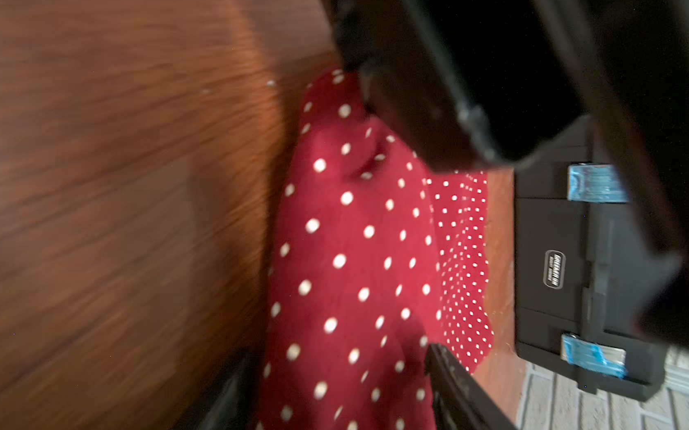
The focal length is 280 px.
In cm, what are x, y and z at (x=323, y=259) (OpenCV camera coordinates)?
(-0.7, 1.3, 8.8)

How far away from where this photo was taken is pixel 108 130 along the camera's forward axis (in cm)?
7.3

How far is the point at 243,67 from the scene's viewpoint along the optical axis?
0.094 metres

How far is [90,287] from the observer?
0.076 m

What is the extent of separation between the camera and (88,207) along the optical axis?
0.072 m

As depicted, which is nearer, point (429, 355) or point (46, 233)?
point (46, 233)

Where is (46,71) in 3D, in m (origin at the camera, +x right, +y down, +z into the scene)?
(-0.071, -0.032, 0.066)

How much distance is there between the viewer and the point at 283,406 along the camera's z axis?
0.083 metres

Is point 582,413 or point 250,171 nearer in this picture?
point 250,171

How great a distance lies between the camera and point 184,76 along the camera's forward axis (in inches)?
3.28

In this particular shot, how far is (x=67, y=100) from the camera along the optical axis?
68 millimetres

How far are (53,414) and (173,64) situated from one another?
0.099 metres

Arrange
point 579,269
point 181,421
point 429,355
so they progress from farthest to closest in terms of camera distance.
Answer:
point 579,269
point 429,355
point 181,421

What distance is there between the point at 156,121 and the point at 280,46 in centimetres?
5.0

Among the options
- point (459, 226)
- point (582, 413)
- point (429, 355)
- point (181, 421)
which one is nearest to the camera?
point (181, 421)

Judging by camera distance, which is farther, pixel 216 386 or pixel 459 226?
pixel 459 226

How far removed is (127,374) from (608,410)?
3.029 feet

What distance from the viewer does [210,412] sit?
6.8 cm

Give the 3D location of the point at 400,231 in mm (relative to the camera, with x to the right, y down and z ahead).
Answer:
(21, 6, 103)

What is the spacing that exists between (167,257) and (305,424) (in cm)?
6.3

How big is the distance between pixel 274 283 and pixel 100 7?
84mm

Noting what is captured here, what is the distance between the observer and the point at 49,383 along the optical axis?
0.077 meters
